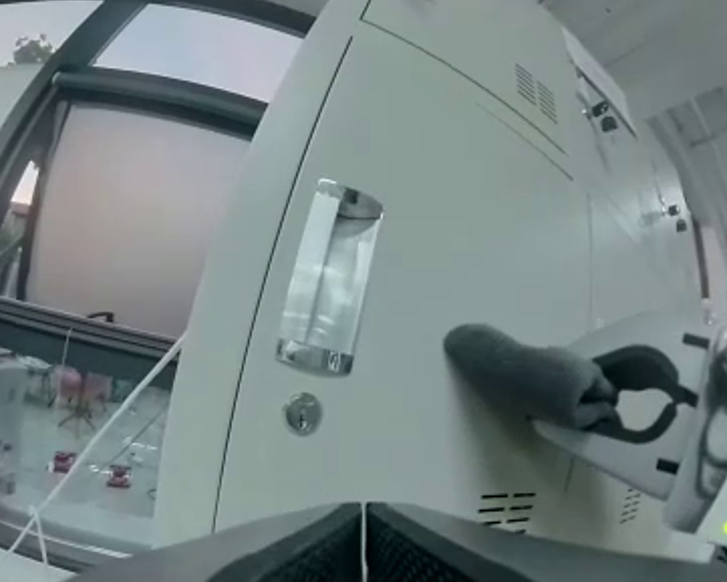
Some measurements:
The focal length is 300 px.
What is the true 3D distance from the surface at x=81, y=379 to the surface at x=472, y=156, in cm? About 137.8 centimeters apart.
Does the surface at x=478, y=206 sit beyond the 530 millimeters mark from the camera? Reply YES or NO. NO
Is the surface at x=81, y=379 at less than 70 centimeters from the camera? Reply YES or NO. NO
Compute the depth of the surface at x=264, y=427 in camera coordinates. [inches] 5.3 inches from the camera.
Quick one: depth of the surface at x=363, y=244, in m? Close to 0.176 meters.
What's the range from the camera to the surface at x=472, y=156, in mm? 232 millimeters or so.
